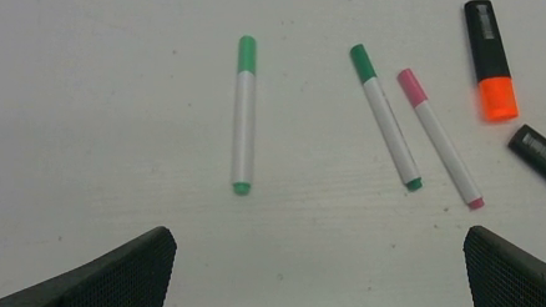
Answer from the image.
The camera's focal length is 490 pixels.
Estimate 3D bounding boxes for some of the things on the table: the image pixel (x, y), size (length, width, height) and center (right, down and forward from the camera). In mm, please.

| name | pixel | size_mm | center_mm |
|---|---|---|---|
| black and orange highlighter | [494, 79] | [104, 27, 16] | [174, -75, 381] |

